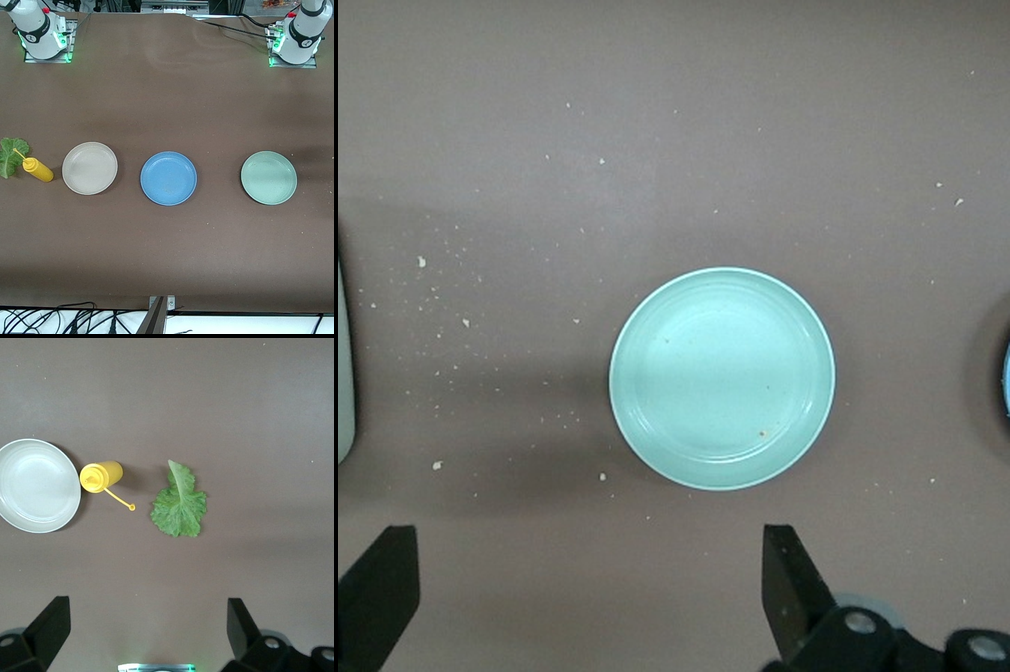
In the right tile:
- Compared with the jaws, is the green plate at [722, 377] on the left or the right?
[a] left
[b] right
- b
- fingertips to the green plate at [722, 377], forward component along the gripper's pointing direction only?
[a] 36.3 centimetres
[b] 20.8 centimetres
[c] 6.8 centimetres
[d] 11.9 centimetres
- a
